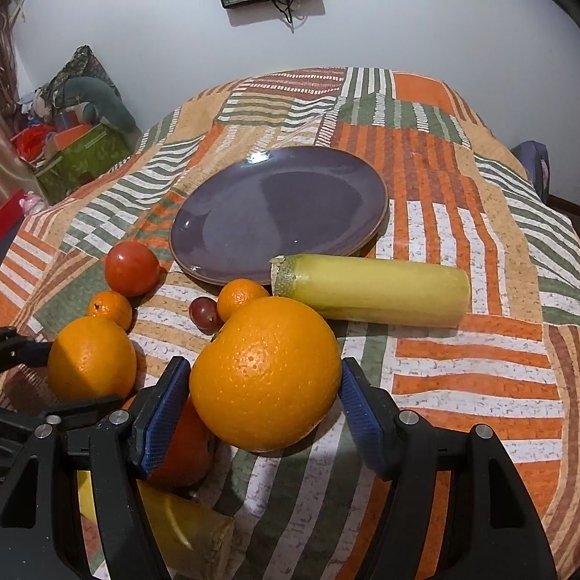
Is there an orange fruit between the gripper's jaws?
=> Yes, there is.
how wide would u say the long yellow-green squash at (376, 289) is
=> 0.033 m
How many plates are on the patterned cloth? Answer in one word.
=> One
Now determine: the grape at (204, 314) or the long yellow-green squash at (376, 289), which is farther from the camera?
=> the grape
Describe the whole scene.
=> A black gripper with blue pads is positioned around a large orange fruit above a bed-like surface covered with a patchwork cloth in orange, green, white and tan. Other round fruits, pale yellow-green cylindrical pieces and a dark round plate lie nearby. Behind them are a plain pale wall and a pile of assorted items on the left.
